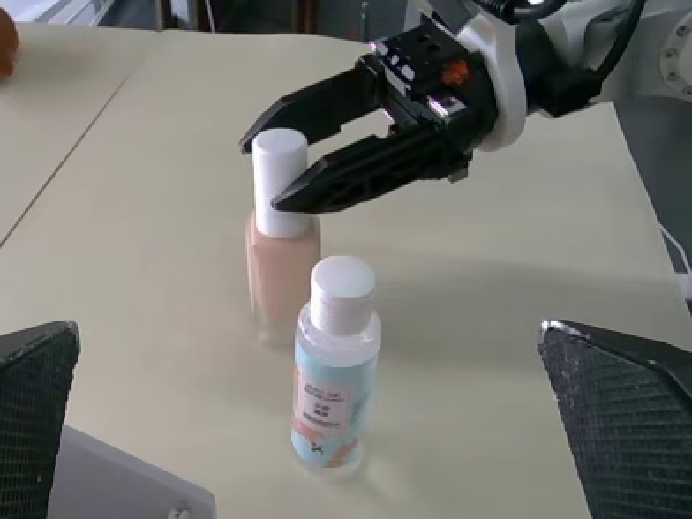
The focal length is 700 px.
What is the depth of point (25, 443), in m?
0.081
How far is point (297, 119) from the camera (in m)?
0.328
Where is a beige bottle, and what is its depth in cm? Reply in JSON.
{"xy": [285, 239], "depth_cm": 32.4}
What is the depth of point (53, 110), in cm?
54.7
